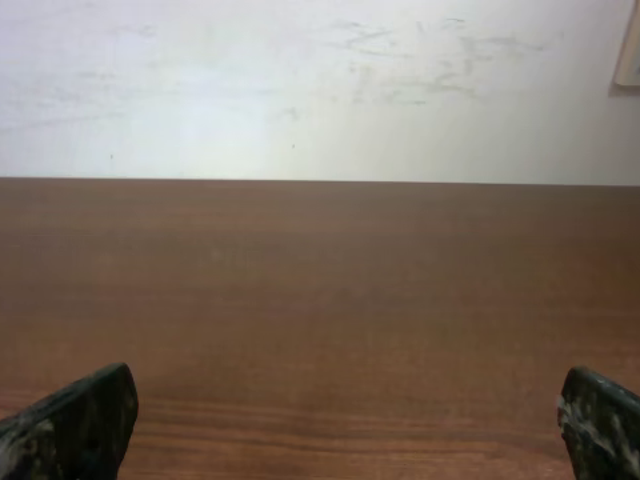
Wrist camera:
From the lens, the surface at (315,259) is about 45.7 centimeters away.
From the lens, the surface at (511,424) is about 27.6 centimeters away.
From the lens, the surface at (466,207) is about 55.2 centimeters away.
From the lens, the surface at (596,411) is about 7.9 centimeters away.
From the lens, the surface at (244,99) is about 58.7 centimeters away.
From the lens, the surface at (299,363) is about 33.2 centimeters away.
